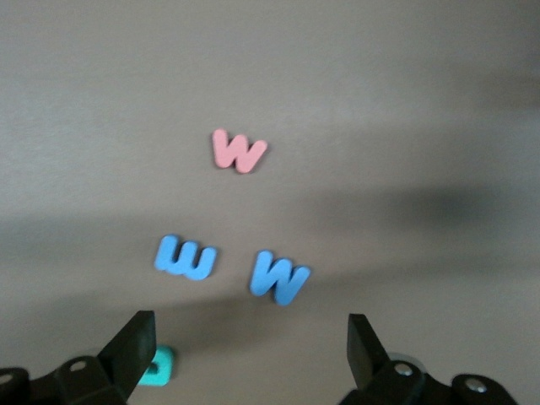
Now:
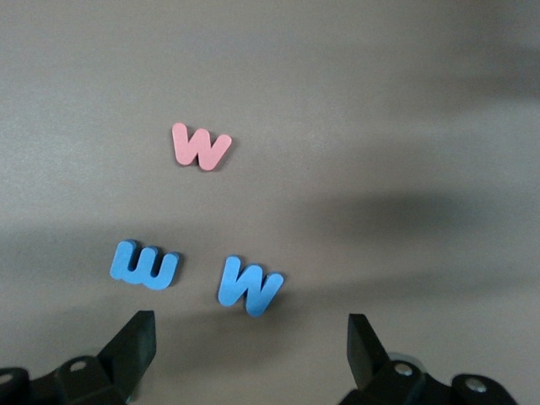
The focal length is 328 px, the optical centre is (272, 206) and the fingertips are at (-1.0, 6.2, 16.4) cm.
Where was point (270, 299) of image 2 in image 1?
[297, 290]
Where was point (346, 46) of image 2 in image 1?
[371, 59]
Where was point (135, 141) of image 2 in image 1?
[177, 145]
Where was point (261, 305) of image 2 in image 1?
[289, 295]
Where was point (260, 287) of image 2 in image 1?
[289, 279]
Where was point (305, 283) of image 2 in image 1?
[329, 276]
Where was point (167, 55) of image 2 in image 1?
[208, 66]
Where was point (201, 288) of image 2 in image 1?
[235, 280]
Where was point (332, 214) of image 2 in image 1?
[356, 213]
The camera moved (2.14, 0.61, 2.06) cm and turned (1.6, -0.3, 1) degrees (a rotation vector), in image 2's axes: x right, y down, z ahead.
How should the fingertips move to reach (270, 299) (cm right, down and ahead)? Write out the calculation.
Same point in image 1: (297, 290)
Lens distortion: small
Corrected for the turn = (297, 290) rotated by (-1.6, 0.3, -1) degrees = (300, 299)
Shift in x = 300 - 270 = 30 px
Pixels from centre = 300 - 272 = 28 px
Depth = (focal length × move right - pixels from centre × move ahead) / shift = (328 × 2.14 - 28 × 2.06) / 30 = (701.92 - 57.68) / 30 = 644.24 / 30 = 21.5 cm
Right of the camera = (x - centre x) × depth / focal length = (270 - 272) × 21.5 / 328 = -0.1 cm
Down from the camera = (y - centre y) × depth / focal length = (299 - 206) × 21.5 / 328 = 6.1 cm
From the fingertips = (right, down, depth) - fingertips = (-0.1, 6.1, 21.5) - (-1.0, 6.2, 16.4) = (0.9, -0.1, 5.1) cm
Between the fingers? no
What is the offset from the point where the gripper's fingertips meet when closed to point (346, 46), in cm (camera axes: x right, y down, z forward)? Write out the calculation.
Same point in image 1: (371, 59)
Lens distortion: small
Corrected for the turn = (371, 59) rotated by (-1.6, 0.3, -1) degrees = (369, 68)
Shift in x = 369 - 346 = 23 px
Pixels from centre = 369 - 272 = 97 px
Depth = (focal length × move right - pixels from centre × move ahead) / shift = (328 × 2.14 - 97 × 2.06) / 23 = (701.92 - 199.82) / 23 = 502.1 / 23 = 21.8 cm
Right of the camera = (x - centre x) × depth / focal length = (346 - 272) × 21.8 / 328 = 4.9 cm
Down from the camera = (y - centre y) × depth / focal length = (46 - 206) × 21.8 / 328 = -10.6 cm
From the fingertips = (right, down, depth) - fingertips = (4.9, -10.6, 21.8) - (-1.0, 6.2, 16.4) = (5.9, -16.8, 5.4) cm
Between the fingers? no
